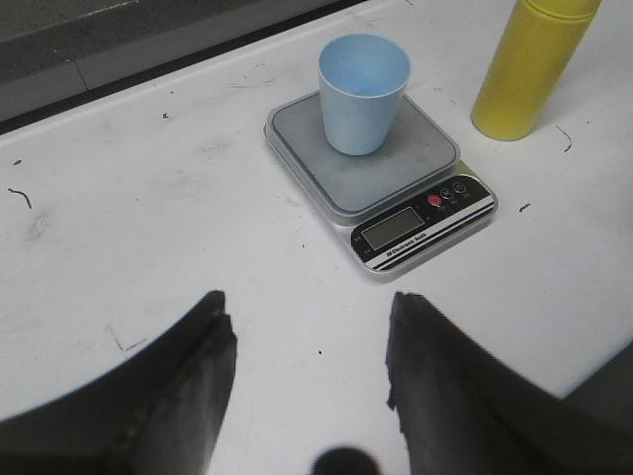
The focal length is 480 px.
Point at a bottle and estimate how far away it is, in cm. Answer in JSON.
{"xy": [544, 32], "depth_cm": 40.4}
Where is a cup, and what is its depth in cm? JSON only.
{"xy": [363, 68], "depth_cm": 42.3}
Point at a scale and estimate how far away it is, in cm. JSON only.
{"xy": [399, 203], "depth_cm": 43.4}
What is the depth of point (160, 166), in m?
0.476
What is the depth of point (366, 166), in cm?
43.7
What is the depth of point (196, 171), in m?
0.474
